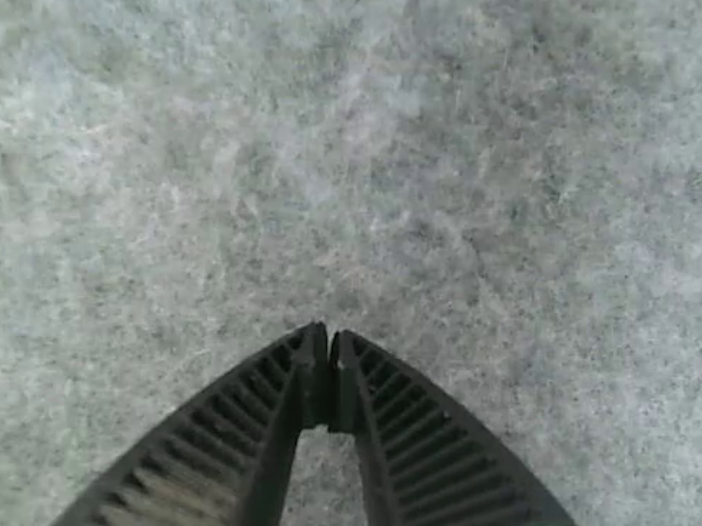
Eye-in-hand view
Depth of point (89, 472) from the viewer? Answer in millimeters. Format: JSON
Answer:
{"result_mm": 125}
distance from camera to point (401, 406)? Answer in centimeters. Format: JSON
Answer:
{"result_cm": 10.7}
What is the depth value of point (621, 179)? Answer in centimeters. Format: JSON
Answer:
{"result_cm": 14.7}
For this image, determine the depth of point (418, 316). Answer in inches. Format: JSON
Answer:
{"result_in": 5.4}
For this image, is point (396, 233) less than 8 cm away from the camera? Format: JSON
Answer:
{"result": false}
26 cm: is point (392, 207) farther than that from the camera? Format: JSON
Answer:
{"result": false}
